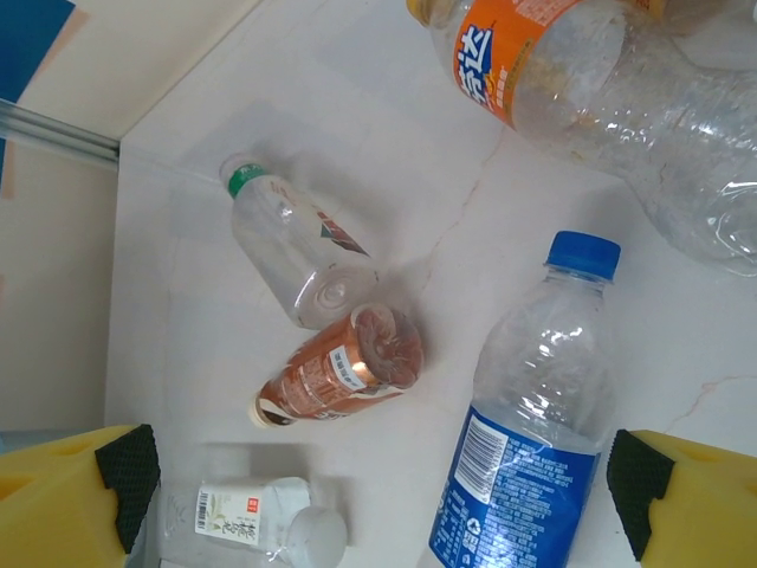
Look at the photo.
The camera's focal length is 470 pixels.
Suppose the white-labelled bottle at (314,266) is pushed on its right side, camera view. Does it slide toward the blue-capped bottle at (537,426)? No
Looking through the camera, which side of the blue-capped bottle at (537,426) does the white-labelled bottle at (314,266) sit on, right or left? Left
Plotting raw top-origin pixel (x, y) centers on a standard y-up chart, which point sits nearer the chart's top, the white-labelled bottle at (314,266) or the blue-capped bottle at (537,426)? The blue-capped bottle
